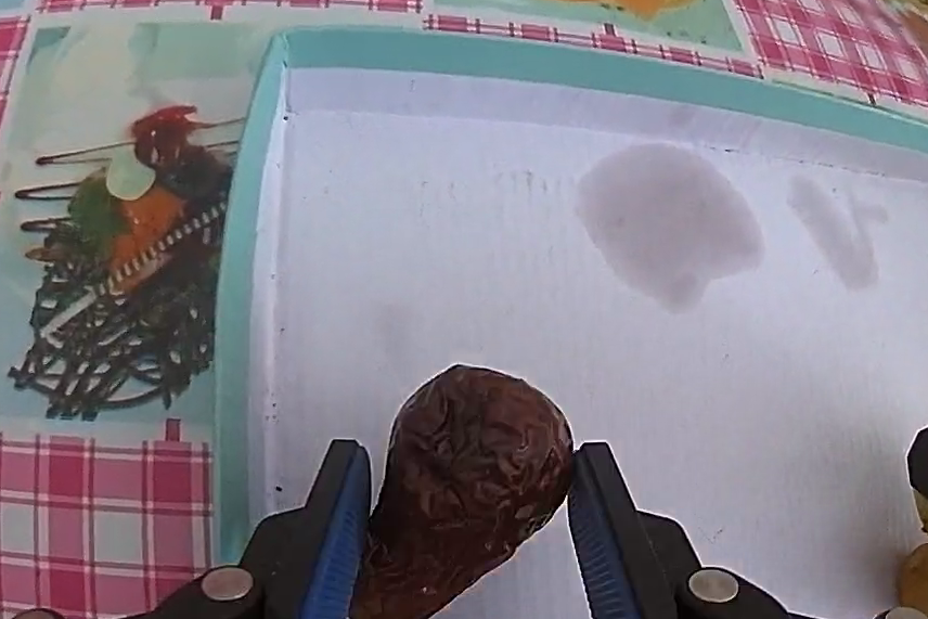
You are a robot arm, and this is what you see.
Horizontally in the photo, is the path from the wrinkled brown fruit at pixel [477, 471] to the tray at pixel [748, 285] to the right or to the left? Right.
Is the wrinkled brown fruit at pixel [477, 471] narrow enough relative to a 1.8 cm gripper opening? Nope.
Moving the tray at pixel [748, 285] so it sits at the wrinkled brown fruit at pixel [477, 471]: farther from the camera, or closer to the camera? Closer.
From what you can see on screen, is the wrinkled brown fruit at pixel [477, 471] up or down from the tray at pixel [748, 285]? Down.
